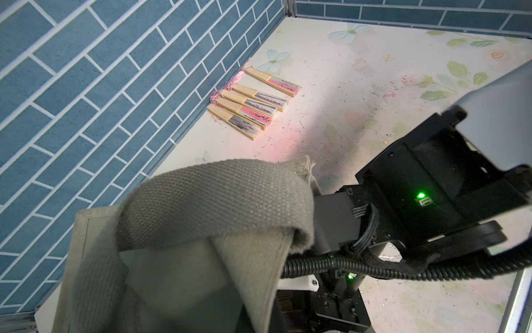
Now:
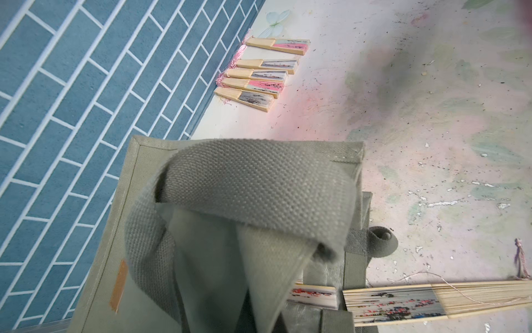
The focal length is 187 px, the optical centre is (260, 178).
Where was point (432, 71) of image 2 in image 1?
[391, 142]
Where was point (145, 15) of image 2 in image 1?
[152, 27]
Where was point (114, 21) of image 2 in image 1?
[120, 26]
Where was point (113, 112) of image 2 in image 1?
[100, 109]
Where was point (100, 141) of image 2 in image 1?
[80, 134]
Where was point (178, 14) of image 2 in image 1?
[185, 32]
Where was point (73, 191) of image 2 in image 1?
[38, 179]
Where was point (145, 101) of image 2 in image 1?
[135, 103]
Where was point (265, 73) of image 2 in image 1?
[257, 104]
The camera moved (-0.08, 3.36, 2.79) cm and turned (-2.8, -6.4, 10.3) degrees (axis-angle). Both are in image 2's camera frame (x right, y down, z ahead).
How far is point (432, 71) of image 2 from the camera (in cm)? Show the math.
Match in image 1: (391, 142)
Lens distortion: small, but non-square pixels can throw off triangulation
Depth by eye ≈ 32.3 cm
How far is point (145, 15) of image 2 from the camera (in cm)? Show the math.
Match in image 1: (152, 27)
Lens distortion: small, but non-square pixels can throw off triangulation
Depth by eye ≈ 39.9 cm
